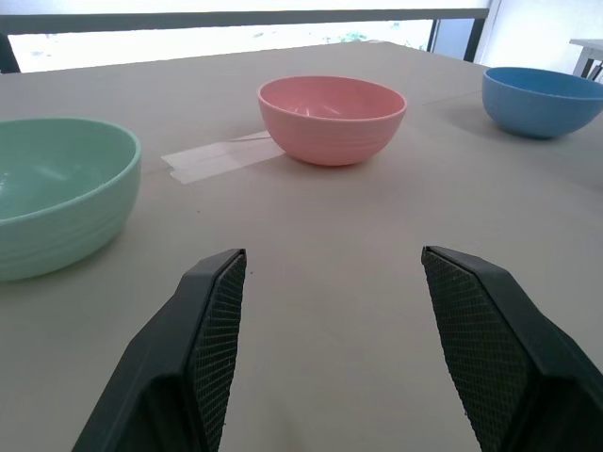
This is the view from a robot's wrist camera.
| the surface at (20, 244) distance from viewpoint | 7 in |
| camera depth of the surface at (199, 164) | 14 in |
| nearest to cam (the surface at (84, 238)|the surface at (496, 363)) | the surface at (496, 363) |
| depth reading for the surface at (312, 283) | 9 in |
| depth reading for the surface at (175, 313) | 3 in |
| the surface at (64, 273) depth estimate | 8 in |
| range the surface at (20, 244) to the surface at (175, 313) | 6 in |
